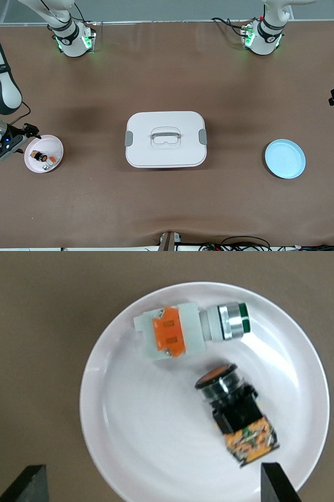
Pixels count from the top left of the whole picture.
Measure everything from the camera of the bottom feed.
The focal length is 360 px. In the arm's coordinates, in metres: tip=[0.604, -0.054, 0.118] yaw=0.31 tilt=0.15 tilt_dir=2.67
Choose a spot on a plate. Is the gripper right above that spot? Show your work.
Plate: pixel (148, 439)
Going straight down, the gripper lands at: (178, 410)
Offset right in the picture ≈ -0.024 m
Offset up in the picture ≈ -0.024 m
Picture right, in the arm's axes = (cos(yaw), sin(yaw)) = (cos(0.31), sin(0.31)) = (0.952, 0.305)
Picture up, in the arm's axes = (-sin(yaw), cos(yaw)) = (-0.305, 0.952)
Move = offset right × picture right + offset up × picture up = -0.024 × (0.952, 0.305) + (-0.024) × (-0.305, 0.952) = (-0.016, -0.030) m
Target = tip + move = (0.604, -0.054) + (-0.016, -0.030) = (0.588, -0.084) m
Length of the move = √((-0.016)² + (-0.030)²) = 0.034 m
Lined up (within 0.02 m)? 0.034 ≥ 0.02, so no
